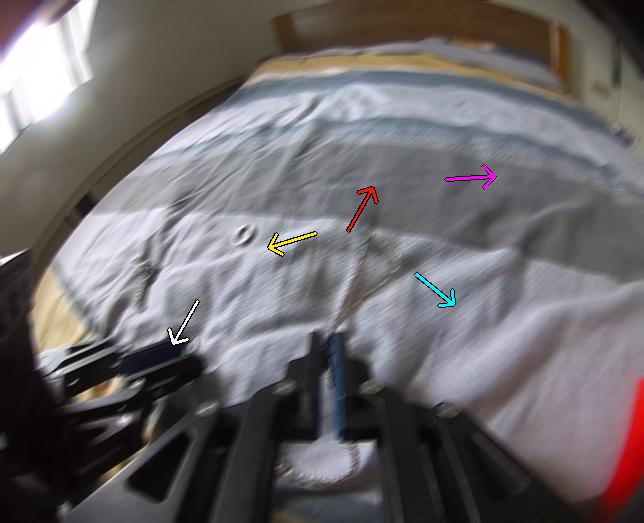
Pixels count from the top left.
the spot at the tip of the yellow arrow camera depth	20 cm
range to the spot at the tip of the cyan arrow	14 cm
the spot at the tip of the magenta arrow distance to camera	20 cm
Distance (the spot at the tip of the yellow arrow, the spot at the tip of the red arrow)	11 cm
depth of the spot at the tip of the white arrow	14 cm
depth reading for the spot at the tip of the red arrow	22 cm
